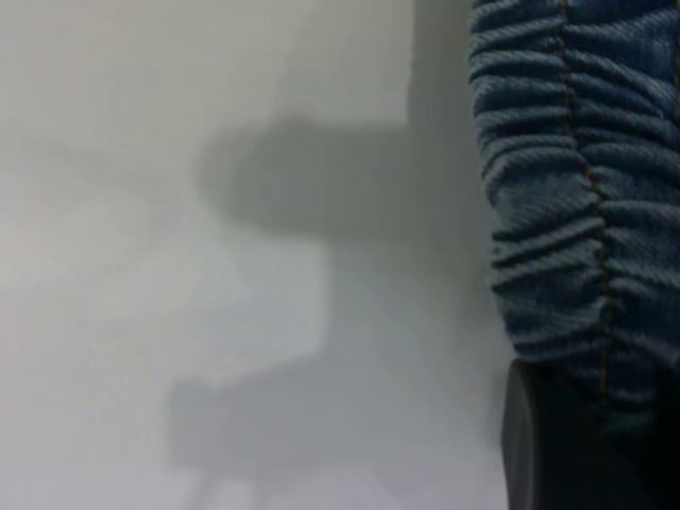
| the spot at pixel (145, 80) z distance from camera | 18.3 centimeters. |
| the spot at pixel (198, 49)–the spot at pixel (520, 373) distance | 12.5 centimeters. |
| additional distance the spot at pixel (121, 28) beyond the spot at pixel (520, 373) | 6.2 centimeters. |
| foreground pick, the spot at pixel (530, 394) vs the spot at pixel (153, 147) | The spot at pixel (530, 394). |
| nearest to cam (the spot at pixel (534, 441)|the spot at pixel (198, 49)) | The spot at pixel (534, 441). |
| Euclidean the spot at pixel (121, 28)–the spot at pixel (153, 147) | 3.4 centimeters. |
